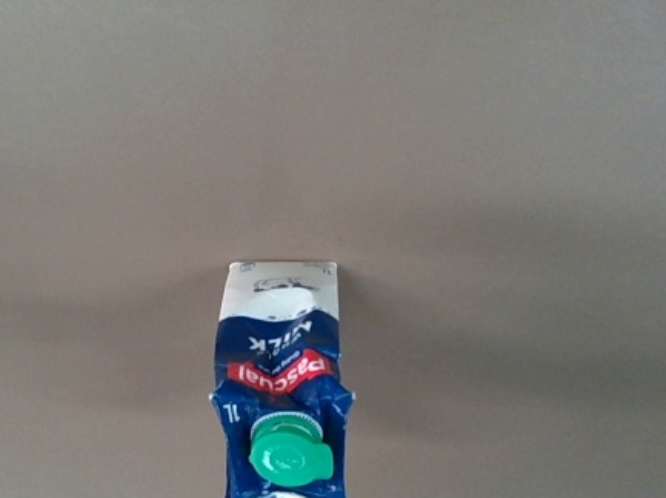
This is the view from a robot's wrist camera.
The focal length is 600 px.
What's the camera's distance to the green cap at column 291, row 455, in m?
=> 0.249
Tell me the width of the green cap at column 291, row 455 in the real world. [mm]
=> 33
